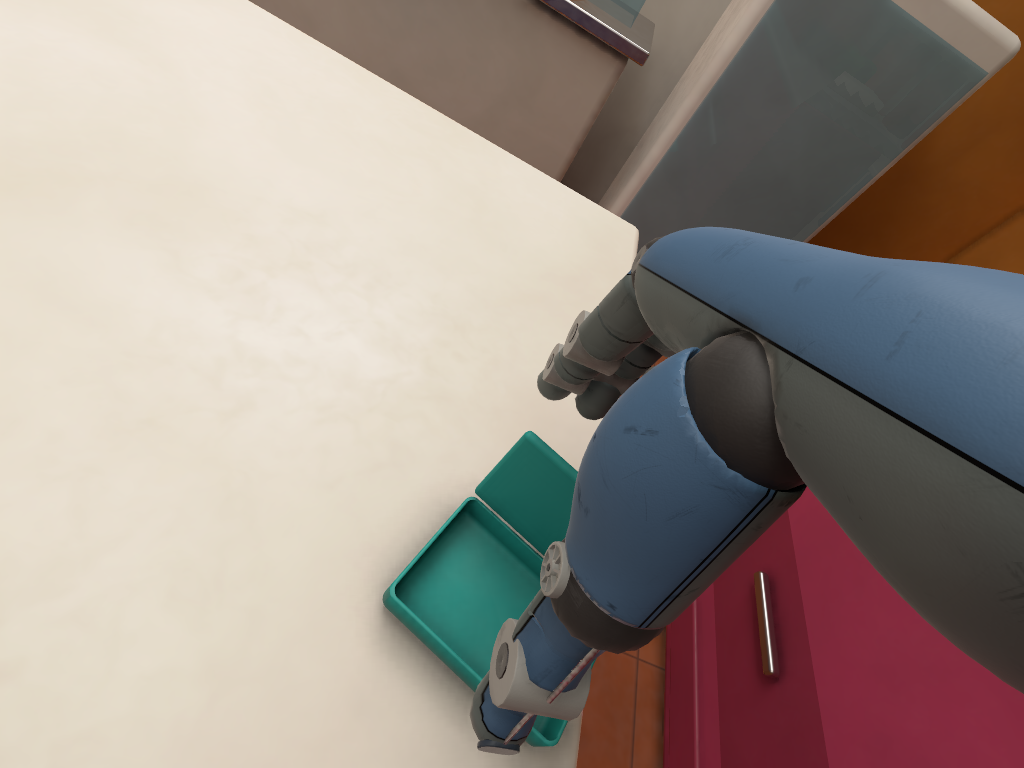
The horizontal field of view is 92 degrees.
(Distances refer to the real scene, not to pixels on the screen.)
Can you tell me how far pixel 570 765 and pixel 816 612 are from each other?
0.992 m

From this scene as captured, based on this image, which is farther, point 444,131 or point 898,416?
point 444,131

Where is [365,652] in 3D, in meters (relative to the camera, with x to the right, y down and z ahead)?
(-0.098, 0.180, 0.328)

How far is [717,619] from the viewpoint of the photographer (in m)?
1.324

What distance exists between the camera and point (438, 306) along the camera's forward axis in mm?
537

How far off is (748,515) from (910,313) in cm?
5.3

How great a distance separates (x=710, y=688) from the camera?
1.242m

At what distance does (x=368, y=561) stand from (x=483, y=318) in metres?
0.292

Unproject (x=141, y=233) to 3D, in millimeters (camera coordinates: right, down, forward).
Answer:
(-329, -133, 435)

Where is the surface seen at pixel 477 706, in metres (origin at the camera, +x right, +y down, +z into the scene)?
(-0.014, 0.128, 0.195)

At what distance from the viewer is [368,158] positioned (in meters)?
0.634

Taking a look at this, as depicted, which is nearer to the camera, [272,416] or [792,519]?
[272,416]

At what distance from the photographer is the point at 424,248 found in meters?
0.581

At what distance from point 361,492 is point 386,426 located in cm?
6.5

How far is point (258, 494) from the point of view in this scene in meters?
0.356

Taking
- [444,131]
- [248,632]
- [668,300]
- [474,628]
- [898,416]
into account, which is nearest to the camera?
[898,416]

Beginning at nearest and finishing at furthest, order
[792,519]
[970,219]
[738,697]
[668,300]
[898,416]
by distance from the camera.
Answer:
1. [898,416]
2. [668,300]
3. [738,697]
4. [792,519]
5. [970,219]

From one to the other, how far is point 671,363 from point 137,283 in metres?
0.459

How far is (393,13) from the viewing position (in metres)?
1.890

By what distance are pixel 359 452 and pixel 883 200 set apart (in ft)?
10.081

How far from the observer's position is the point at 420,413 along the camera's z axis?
45.1 cm

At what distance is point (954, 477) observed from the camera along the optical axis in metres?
0.065
